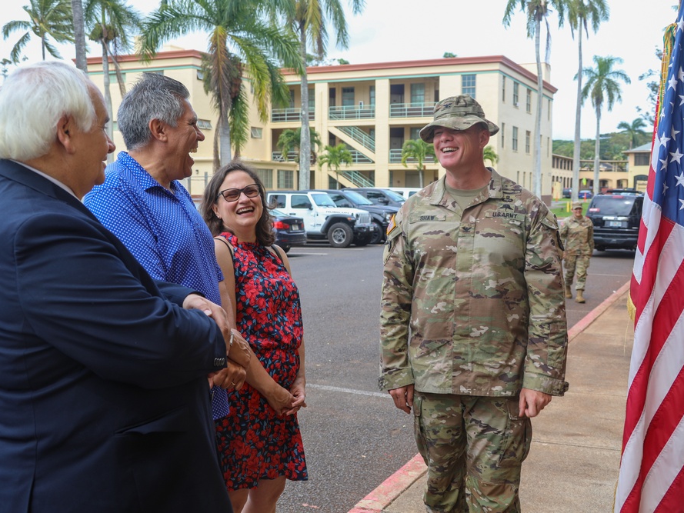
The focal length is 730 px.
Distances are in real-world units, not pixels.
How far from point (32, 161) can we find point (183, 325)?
21.4 inches

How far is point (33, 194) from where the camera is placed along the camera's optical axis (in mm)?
1698

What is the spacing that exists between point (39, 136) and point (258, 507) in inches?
76.8

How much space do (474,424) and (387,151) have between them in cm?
4656

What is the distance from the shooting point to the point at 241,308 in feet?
9.90

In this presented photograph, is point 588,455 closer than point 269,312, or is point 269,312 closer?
point 269,312

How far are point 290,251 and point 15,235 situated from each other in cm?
1932

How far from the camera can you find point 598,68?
61209 millimetres

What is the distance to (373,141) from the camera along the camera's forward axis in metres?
49.7

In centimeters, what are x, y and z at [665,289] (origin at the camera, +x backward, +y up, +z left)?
(-346, -16, -153)

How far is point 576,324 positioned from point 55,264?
9.17 metres

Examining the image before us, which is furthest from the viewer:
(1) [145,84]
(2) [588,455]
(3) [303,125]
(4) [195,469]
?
(3) [303,125]

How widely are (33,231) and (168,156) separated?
949 millimetres

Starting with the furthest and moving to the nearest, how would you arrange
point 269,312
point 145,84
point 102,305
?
point 269,312 > point 145,84 > point 102,305

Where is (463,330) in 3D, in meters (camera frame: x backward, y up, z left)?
(-3.19, -0.32, -0.53)

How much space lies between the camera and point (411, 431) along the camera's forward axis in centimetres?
546

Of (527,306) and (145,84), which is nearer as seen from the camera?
(145,84)

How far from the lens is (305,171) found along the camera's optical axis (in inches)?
1227

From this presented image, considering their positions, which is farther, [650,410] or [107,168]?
[650,410]

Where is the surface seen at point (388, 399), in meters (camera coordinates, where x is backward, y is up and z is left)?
(-6.25, -1.22, -0.40)

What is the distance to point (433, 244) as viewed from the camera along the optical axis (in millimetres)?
3231

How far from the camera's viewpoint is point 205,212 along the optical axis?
129 inches

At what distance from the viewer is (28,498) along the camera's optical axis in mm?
1690
